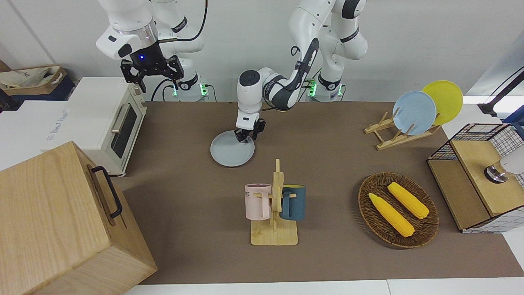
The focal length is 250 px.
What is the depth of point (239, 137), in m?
1.033
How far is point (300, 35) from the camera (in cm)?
81.8
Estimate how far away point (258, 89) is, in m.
0.832
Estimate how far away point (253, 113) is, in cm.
91.1
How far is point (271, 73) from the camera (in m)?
0.882
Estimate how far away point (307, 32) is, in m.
0.811
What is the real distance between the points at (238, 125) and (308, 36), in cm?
37.9
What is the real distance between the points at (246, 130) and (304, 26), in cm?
44.0
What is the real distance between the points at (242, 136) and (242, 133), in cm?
1.2
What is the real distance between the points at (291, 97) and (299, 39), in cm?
19.0
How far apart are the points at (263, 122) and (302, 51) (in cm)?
33.8
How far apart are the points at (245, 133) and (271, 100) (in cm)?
22.6
